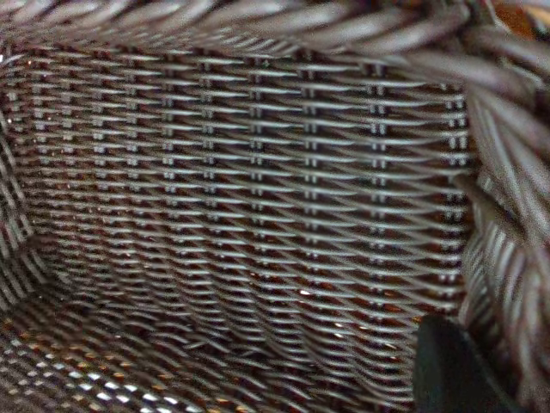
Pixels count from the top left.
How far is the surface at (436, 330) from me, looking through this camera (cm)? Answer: around 11.4 cm
